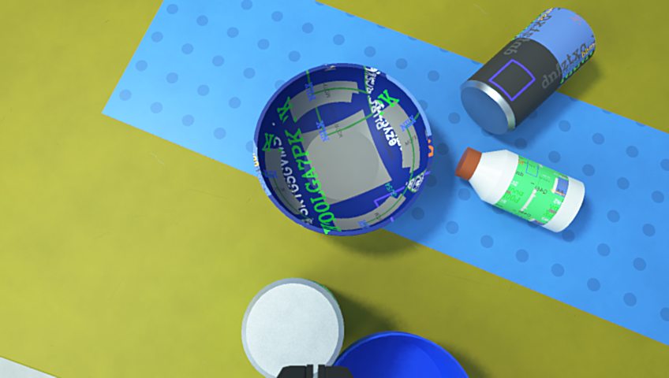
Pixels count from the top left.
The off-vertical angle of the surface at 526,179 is 88°.
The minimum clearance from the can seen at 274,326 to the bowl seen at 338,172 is 4.0 cm.
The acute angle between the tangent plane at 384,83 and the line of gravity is 7°.
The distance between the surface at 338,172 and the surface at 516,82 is 18.4 cm.
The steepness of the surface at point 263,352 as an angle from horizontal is 0°.
